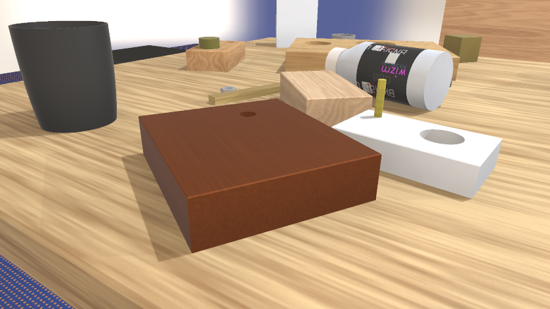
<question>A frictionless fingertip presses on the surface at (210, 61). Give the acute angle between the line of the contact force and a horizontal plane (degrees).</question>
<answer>approx. 0°</answer>
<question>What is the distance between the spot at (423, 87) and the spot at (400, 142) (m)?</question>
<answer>approx. 0.112 metres</answer>
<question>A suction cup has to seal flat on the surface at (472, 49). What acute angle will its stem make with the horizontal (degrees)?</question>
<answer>approx. 0°</answer>
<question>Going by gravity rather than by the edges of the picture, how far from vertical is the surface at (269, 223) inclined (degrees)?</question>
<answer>approx. 0°</answer>
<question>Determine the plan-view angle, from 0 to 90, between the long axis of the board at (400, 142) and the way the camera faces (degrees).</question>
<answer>approx. 50°</answer>
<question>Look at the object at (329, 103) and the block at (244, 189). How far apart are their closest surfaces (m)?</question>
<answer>approx. 0.019 metres</answer>
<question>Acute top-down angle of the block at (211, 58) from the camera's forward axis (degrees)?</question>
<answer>approx. 8°</answer>
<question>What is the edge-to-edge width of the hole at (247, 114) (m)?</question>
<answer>approx. 0.010 metres</answer>
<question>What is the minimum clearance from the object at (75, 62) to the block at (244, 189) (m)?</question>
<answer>approx. 0.061 metres</answer>
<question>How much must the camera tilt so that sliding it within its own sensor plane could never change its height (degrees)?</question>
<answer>approx. 66°</answer>
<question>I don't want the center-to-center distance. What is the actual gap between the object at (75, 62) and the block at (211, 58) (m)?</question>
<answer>approx. 0.162 metres</answer>
